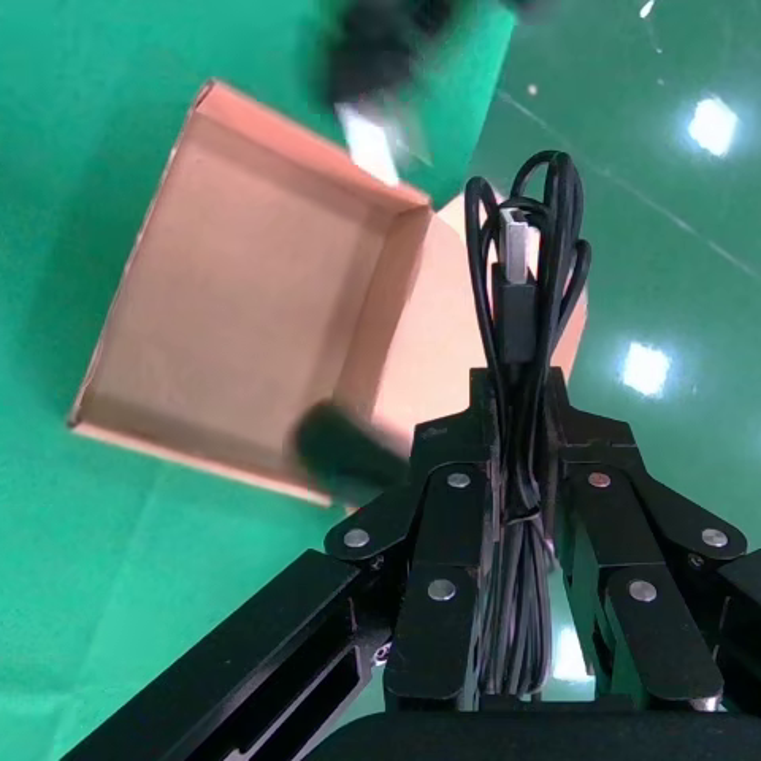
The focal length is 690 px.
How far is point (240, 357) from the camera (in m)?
0.501
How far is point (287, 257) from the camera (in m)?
0.520
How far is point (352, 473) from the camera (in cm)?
54.4
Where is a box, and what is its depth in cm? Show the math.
Location: (292, 302)
Endpoints: (240, 480), (360, 171)
Span in pixels = √((360 - 240)² + (480 - 171)²) = 331 px
True span ≈ 24.6 cm
Distance = focal length · true span / span in pixels = 690 · 24.6 / 331 = 51.3 cm
